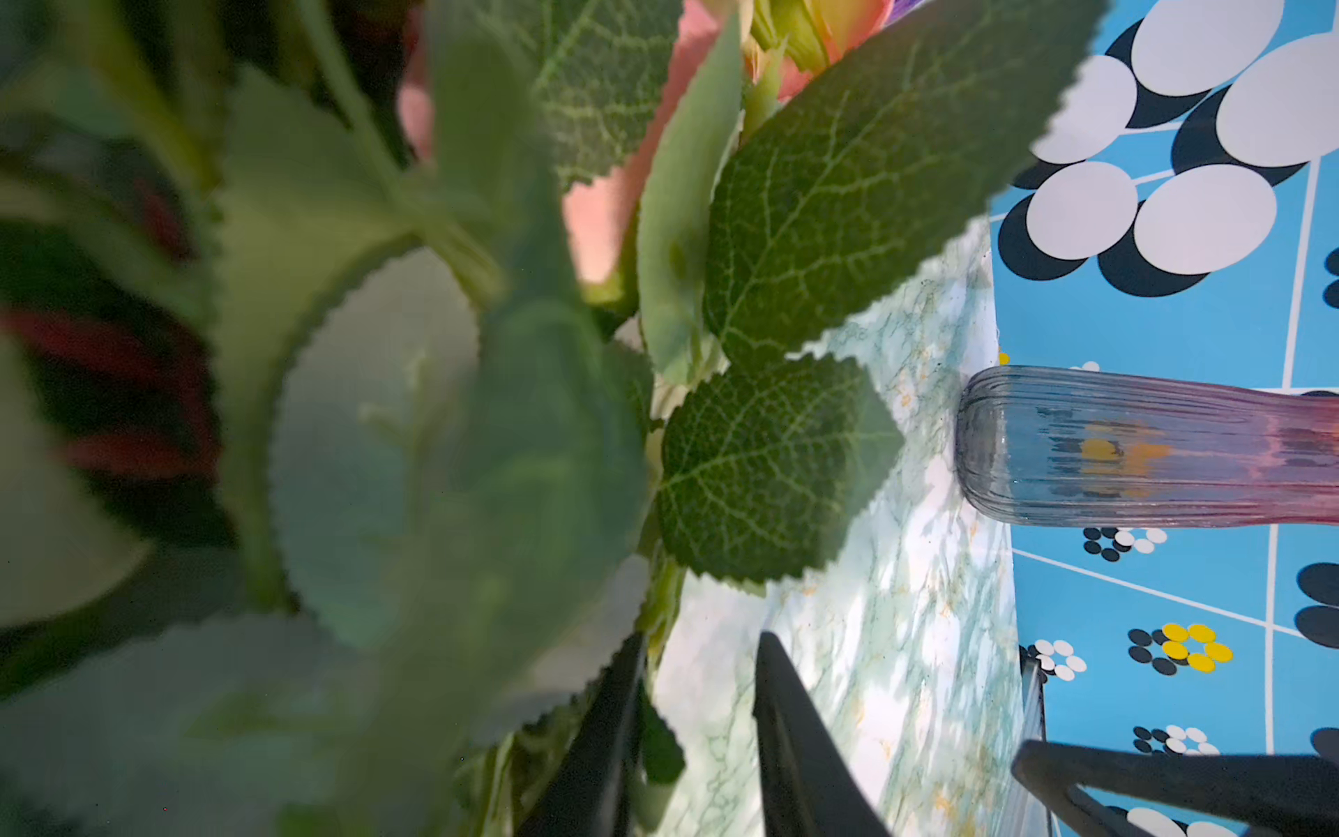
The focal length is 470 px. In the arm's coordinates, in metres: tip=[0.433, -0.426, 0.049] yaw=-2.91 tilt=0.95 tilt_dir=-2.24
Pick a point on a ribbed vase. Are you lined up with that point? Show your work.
Ribbed vase: at (1131, 450)
Where the gripper would land if lowered vertically: (599, 616)
Offset right in the image ≈ 0.298 m
Offset up in the image ≈ 0.029 m
Image right, in the arm's axes = (cos(yaw), sin(yaw)) = (cos(-2.91), sin(-2.91)) = (-0.973, -0.230)
Image up, in the arm's axes = (-sin(yaw), cos(yaw)) = (0.230, -0.973)
Move = offset right × image right + offset up × image up = 0.298 × (-0.973, -0.230) + 0.029 × (0.230, -0.973) = (-0.283, -0.097) m
New position = tip + move = (0.433, -0.426) + (-0.283, -0.097) = (0.150, -0.523) m
Distance to move = √((-0.283)² + (-0.097)²) = 0.299 m
Lined up (within 0.02 m)? 0.299 ≥ 0.02, so no
